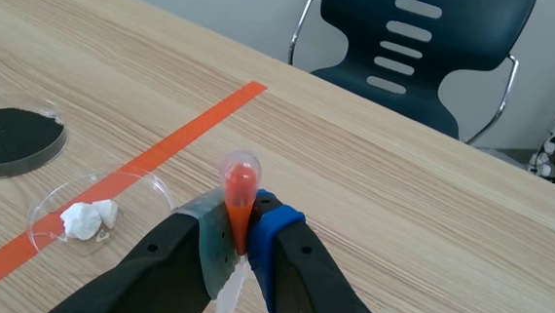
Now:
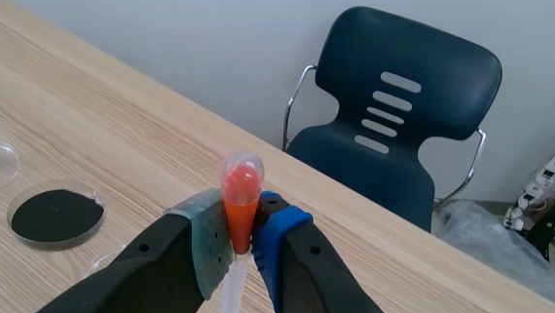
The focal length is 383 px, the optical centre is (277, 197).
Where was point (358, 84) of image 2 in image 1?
[370, 14]
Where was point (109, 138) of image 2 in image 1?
[75, 54]
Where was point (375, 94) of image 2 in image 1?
[389, 24]
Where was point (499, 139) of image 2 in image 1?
[523, 78]
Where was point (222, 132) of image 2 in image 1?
[216, 46]
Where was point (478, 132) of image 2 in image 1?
[510, 58]
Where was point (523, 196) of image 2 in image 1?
[549, 139]
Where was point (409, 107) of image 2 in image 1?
[428, 37]
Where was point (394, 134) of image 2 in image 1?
[411, 71]
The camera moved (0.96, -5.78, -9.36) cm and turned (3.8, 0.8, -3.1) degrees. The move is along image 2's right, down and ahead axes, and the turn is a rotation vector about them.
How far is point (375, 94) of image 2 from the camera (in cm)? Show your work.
Same point in image 1: (389, 24)
Lens distortion: small
Corrected for the turn = (389, 24) rotated by (-3.8, -0.8, 3.1) degrees = (389, 60)
Parallax in y = 60 - 94 = -34 px
Pixels from centre = 60 - 197 = -137 px
Depth = (focal length · move down - pixels from centre · move ahead) / parallax = (383 · (-5.78) - (-137) · (-9.36)) / (-34) = (-2213.74 - 1282.32) / (-34) = -3496.06 / (-34) = 102.8 cm
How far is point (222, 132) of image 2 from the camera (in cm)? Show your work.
Same point in image 1: (216, 46)
Lens distortion: small
Corrected for the turn = (216, 46) rotated by (-3.8, -0.8, 3.1) degrees = (219, 71)
Parallax in y = 71 - 132 = -61 px
Pixels from centre = 71 - 197 = -126 px
Depth = (focal length · move down - pixels from centre · move ahead) / parallax = (383 · (-5.78) - (-126) · (-9.36)) / (-61) = (-2213.74 - 1179.36) / (-61) = -3393.1 / (-61) = 55.6 cm
